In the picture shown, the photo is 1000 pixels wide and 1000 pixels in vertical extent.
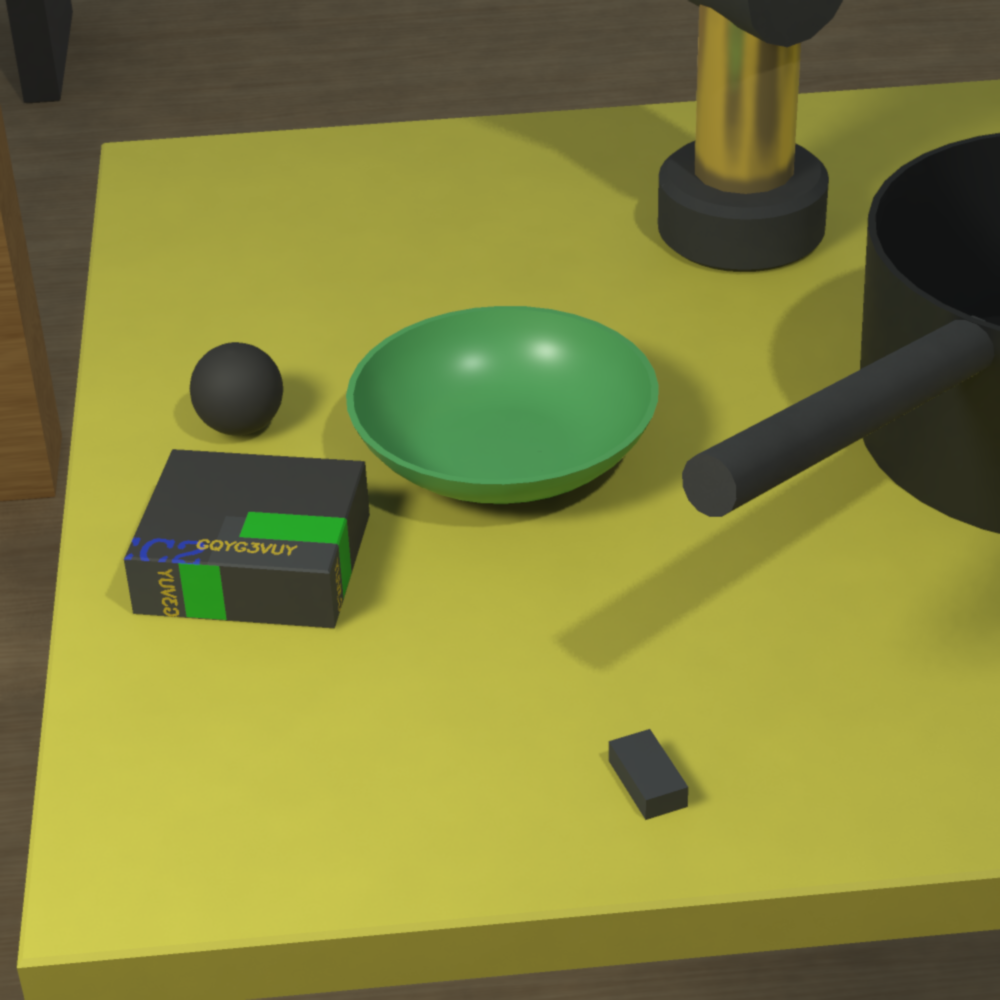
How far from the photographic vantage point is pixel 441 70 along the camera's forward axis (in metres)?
3.262

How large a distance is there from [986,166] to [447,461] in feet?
0.872

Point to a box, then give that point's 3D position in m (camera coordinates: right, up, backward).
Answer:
[249,538], at (-0.096, -0.015, -0.839)

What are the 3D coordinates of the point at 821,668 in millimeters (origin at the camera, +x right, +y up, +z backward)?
(119, -63, -814)

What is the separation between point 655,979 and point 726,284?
998 millimetres

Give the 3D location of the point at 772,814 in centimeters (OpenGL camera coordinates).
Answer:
(9.4, -10.8, -75.5)

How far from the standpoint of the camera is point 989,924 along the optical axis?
746mm

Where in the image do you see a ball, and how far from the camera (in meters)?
(236, 388), 0.915 meters

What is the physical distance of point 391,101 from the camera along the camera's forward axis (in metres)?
3.188

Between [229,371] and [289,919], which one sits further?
[229,371]

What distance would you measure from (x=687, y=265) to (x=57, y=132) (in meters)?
2.259

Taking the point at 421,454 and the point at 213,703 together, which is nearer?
the point at 213,703

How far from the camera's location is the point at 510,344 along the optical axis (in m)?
0.958

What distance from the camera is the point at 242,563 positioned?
0.827 meters

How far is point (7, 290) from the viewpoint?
7.488 ft

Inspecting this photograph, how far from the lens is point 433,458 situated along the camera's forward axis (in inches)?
36.16

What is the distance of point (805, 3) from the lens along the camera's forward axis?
96.4 cm

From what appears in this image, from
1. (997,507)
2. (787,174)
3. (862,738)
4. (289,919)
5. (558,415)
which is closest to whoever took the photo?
(289,919)

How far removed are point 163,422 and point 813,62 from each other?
2453 mm
